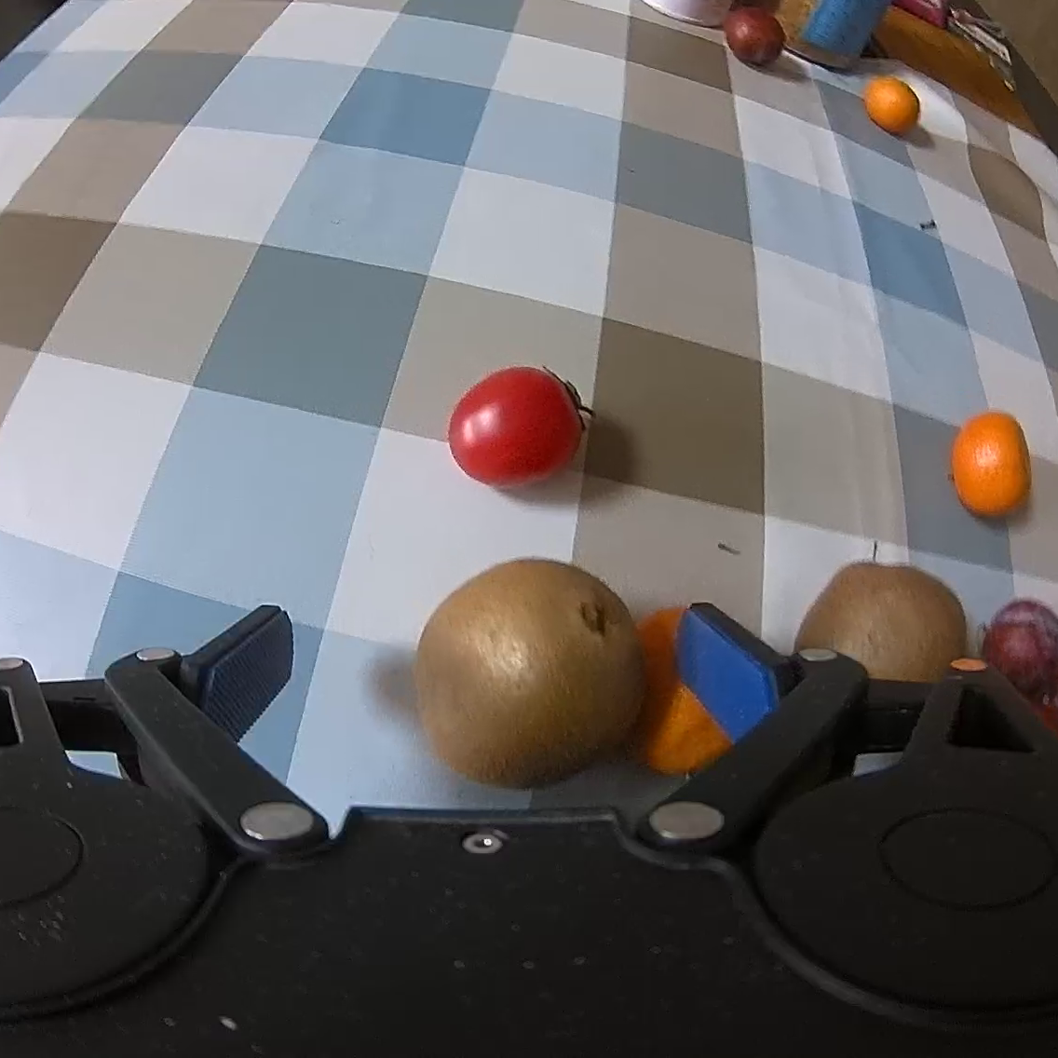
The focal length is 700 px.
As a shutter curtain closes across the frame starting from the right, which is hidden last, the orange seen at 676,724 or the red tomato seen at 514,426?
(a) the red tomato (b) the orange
a
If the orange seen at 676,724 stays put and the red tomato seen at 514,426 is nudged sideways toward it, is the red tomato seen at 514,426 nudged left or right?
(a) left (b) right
b
